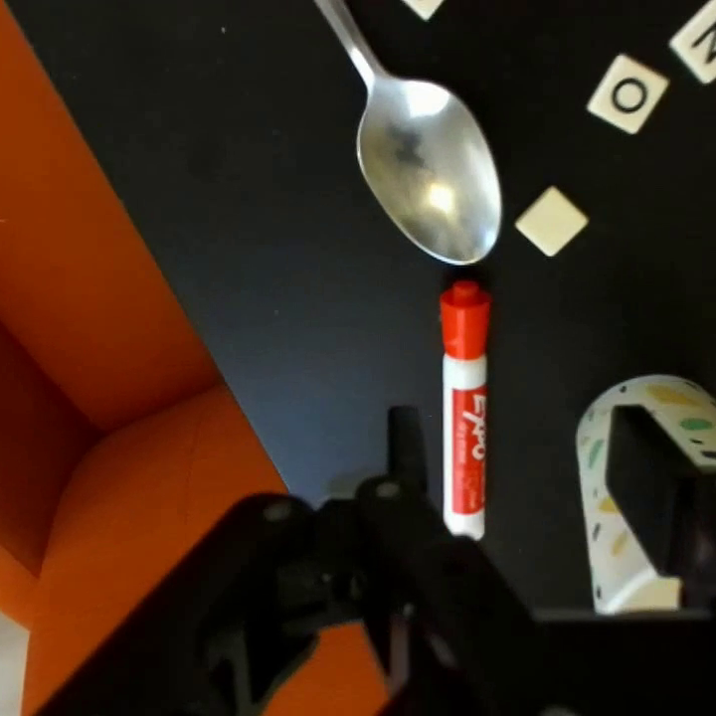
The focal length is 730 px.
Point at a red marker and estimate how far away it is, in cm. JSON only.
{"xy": [465, 301], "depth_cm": 26.8}
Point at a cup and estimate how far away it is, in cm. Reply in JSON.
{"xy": [628, 588], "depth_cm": 20.4}
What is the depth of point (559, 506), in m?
0.327
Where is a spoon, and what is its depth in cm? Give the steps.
Pixel: (426, 160)
Opposite edges: (357, 144), (466, 107)
Size in pixels = √((466 - 357)² + (144 - 107)²) = 115 px
Physical size ≈ 3.7 cm
Distance = focal length · physical size / size in pixels = 730 · 3.7 / 115 = 23.5 cm
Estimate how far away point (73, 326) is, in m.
0.772
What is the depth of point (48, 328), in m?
0.775
